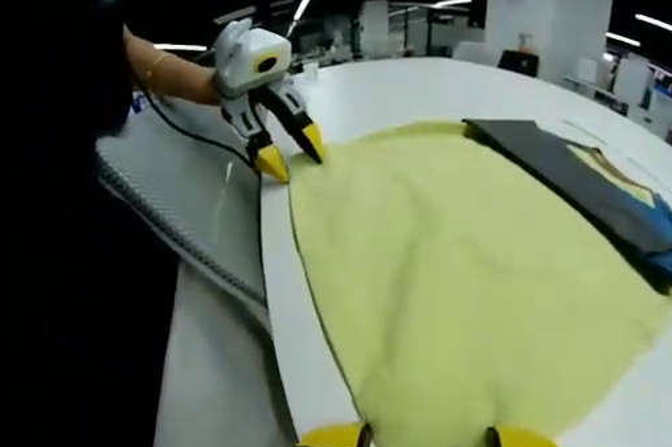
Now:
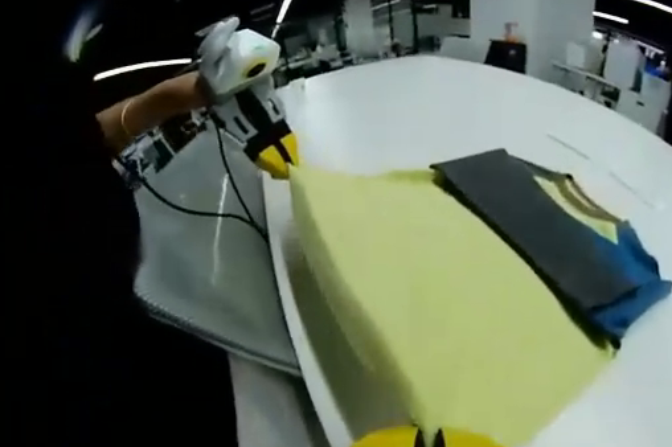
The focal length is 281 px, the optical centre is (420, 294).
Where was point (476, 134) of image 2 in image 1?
[493, 111]
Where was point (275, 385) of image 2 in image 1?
[232, 323]
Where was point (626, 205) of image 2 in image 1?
[651, 185]
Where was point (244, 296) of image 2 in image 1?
[216, 215]
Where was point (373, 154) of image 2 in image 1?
[385, 115]
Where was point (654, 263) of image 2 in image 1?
out of view
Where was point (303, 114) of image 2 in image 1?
[314, 90]
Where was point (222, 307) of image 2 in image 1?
[186, 212]
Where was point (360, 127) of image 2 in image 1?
[372, 98]
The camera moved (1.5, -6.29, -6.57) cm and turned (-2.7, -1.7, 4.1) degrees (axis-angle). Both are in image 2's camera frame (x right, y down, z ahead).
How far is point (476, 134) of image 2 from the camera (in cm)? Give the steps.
In image 1: (493, 111)
Lens distortion: too large to triangulate
Estimated depth ≈ 48.4 cm
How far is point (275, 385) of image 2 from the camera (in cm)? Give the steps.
In image 1: (232, 323)
Lens distortion: too large to triangulate
Estimated depth ≈ 23.3 cm
